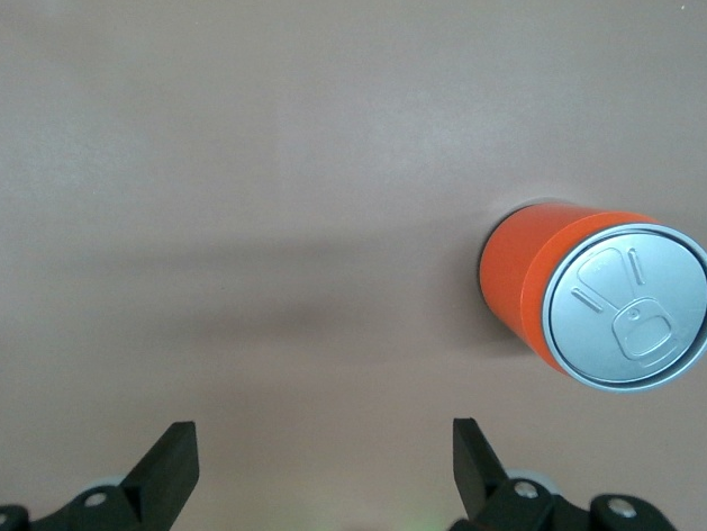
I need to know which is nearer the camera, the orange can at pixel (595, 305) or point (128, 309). The orange can at pixel (595, 305) is closer.
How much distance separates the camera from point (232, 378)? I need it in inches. About 25.6 inches.
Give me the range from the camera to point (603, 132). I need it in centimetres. Maybe 56.4 centimetres.
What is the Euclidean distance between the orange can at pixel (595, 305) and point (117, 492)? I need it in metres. Roughly 0.411 metres.
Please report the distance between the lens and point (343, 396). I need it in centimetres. 65.1 centimetres from the camera.
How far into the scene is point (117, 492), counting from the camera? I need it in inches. Roughly 4.2 inches from the viewpoint.
